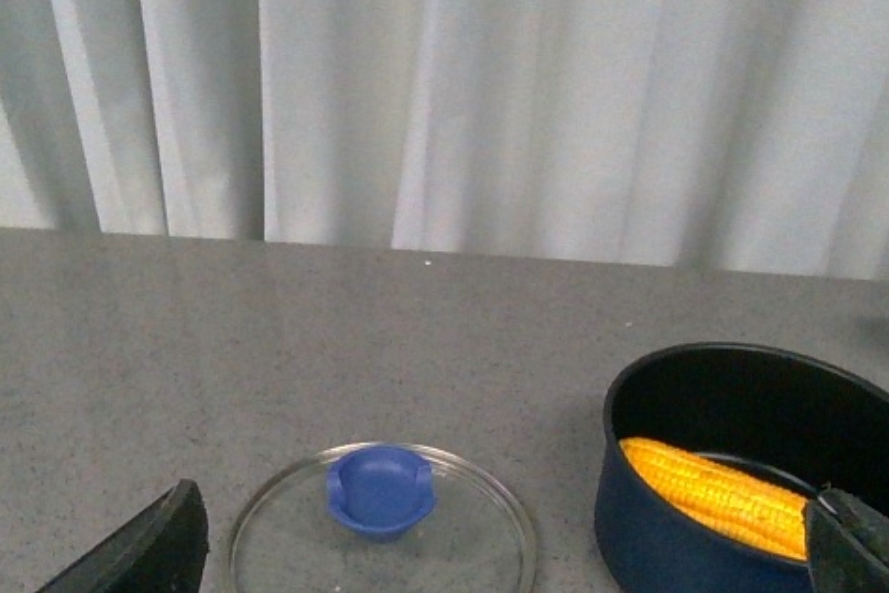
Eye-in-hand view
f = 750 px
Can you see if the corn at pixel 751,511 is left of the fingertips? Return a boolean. false
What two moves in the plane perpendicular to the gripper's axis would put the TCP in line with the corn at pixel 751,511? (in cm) 14.9 centimetres right / 18.0 centimetres down
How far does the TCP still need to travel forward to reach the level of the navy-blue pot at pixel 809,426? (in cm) 27.9 centimetres
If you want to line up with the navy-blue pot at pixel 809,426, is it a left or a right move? right
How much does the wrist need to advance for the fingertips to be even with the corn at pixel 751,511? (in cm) 20.1 centimetres
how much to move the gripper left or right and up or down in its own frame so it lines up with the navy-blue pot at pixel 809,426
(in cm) 21.4 centimetres right / 18.5 centimetres down
